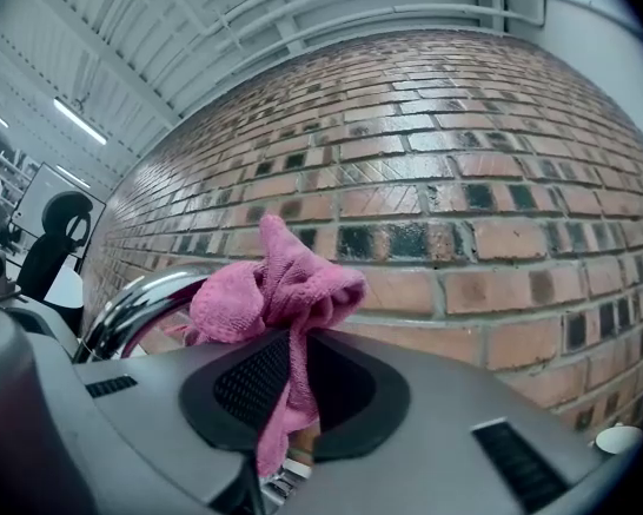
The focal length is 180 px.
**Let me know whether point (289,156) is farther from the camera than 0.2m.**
yes

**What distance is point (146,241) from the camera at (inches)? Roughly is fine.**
18

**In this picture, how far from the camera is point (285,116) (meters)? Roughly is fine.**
0.41

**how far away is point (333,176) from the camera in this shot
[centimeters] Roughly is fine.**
28

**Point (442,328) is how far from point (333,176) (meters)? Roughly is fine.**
0.26

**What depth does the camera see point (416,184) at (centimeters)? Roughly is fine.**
23

